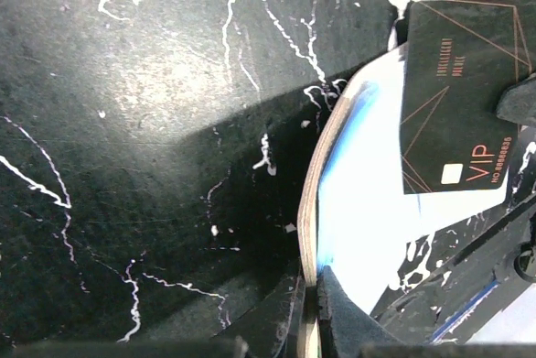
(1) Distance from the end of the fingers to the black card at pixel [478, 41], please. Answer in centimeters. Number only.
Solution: 11.0
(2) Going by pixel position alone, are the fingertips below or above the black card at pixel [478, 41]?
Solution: below
